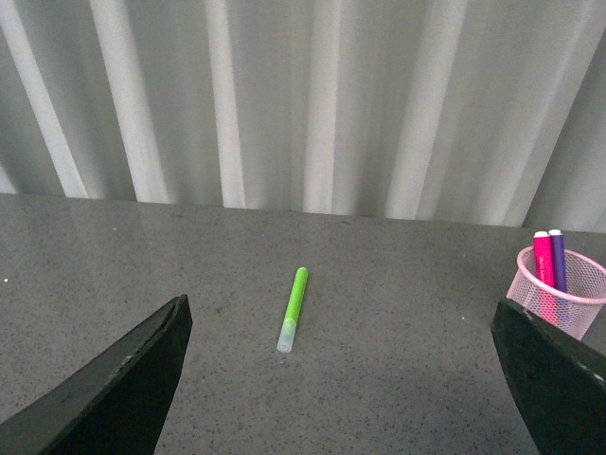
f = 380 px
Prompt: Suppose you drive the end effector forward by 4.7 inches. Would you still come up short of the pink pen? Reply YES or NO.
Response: YES

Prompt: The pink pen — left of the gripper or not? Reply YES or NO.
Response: NO

